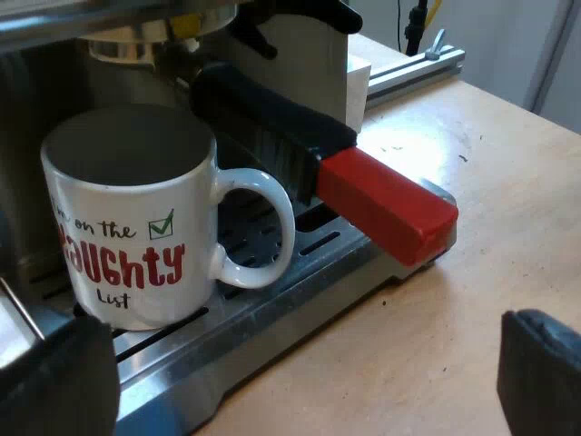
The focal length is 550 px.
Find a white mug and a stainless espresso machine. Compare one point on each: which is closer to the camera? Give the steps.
White mug: at (136, 182), depth ≈ 25.6 cm
Stainless espresso machine: at (75, 56), depth ≈ 28.2 cm
Comparison: 25.6 < 28.2
Closer: white mug
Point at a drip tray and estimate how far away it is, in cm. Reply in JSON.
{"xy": [178, 370], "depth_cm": 28.5}
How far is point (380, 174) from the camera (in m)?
0.184
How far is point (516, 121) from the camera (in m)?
0.649
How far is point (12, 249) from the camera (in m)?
0.318
